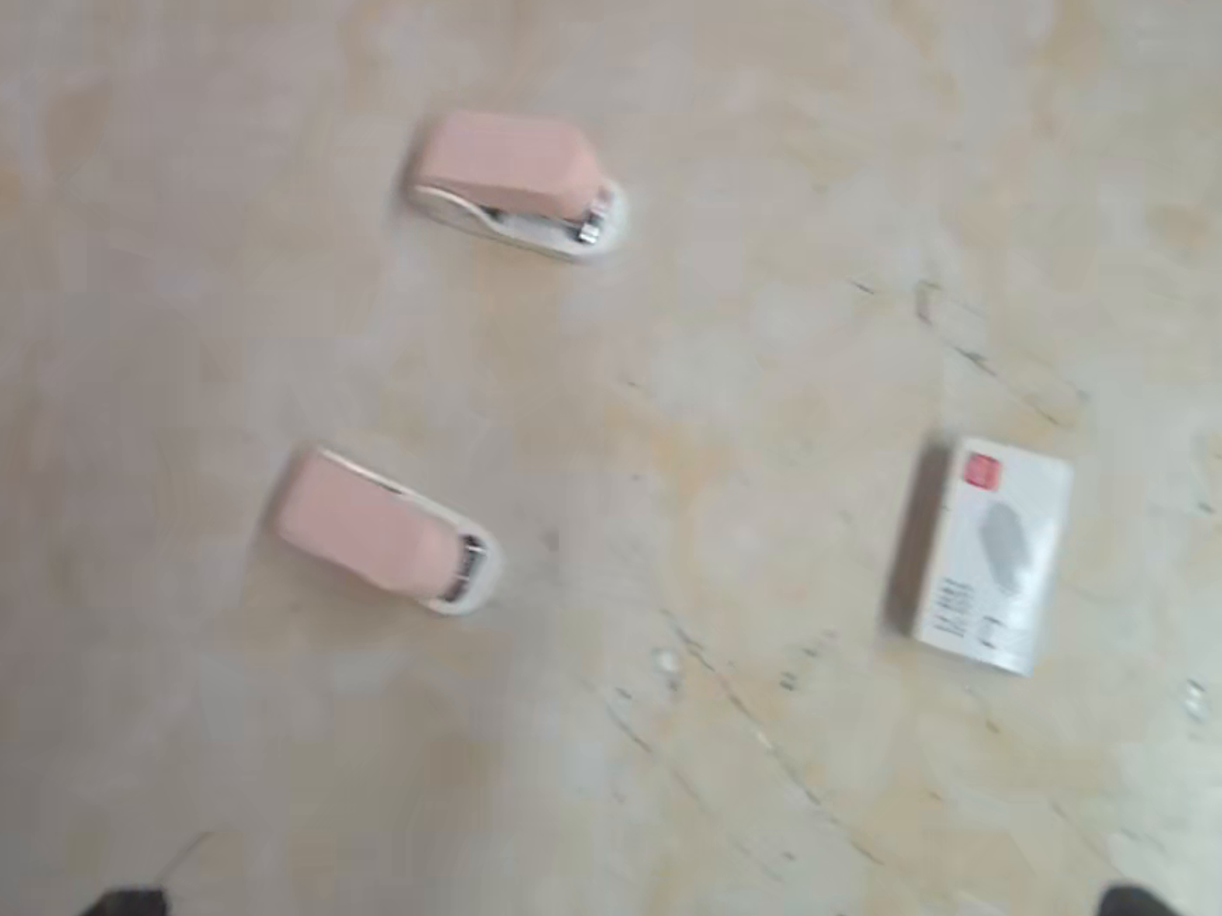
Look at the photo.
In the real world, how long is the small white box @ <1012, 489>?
roughly 0.055 meters
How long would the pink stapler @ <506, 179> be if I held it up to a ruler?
roughly 0.068 meters
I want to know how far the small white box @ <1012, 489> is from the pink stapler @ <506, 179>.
roughly 0.169 meters
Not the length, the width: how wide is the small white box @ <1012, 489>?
roughly 0.032 meters
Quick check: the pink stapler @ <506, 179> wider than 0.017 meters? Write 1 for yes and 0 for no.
1
